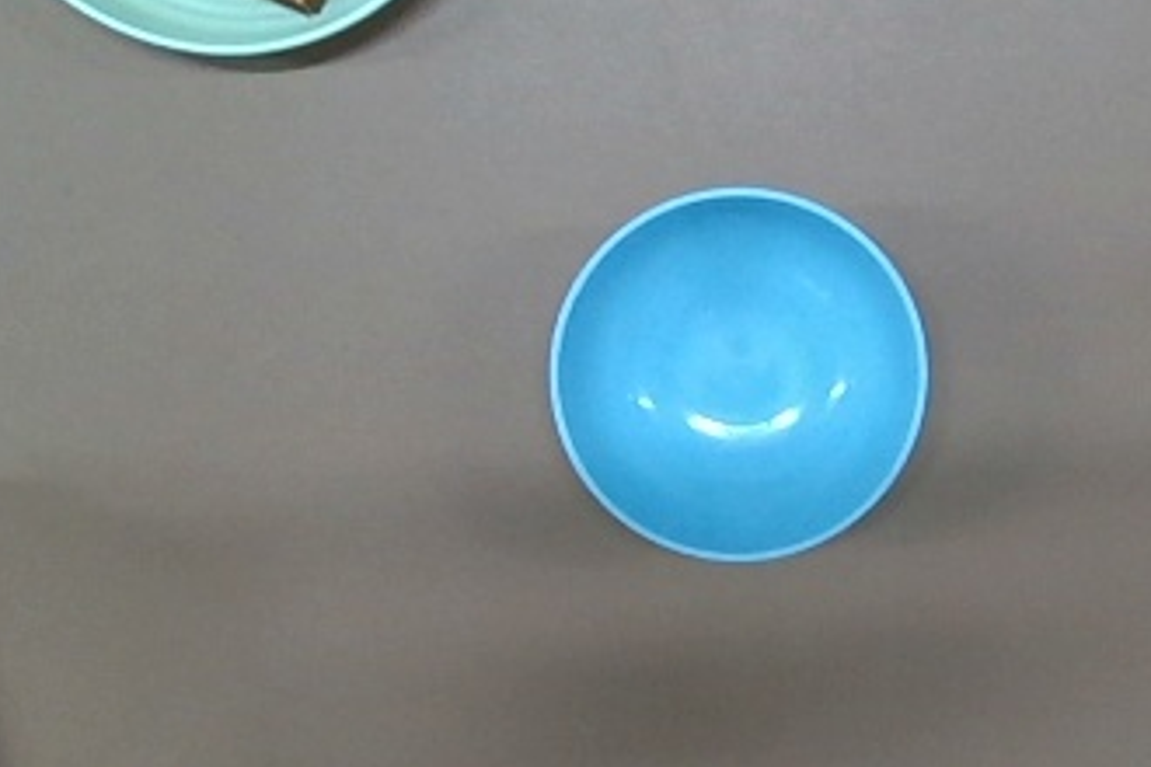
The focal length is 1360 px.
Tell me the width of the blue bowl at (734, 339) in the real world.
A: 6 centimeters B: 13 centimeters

B: 13 centimeters

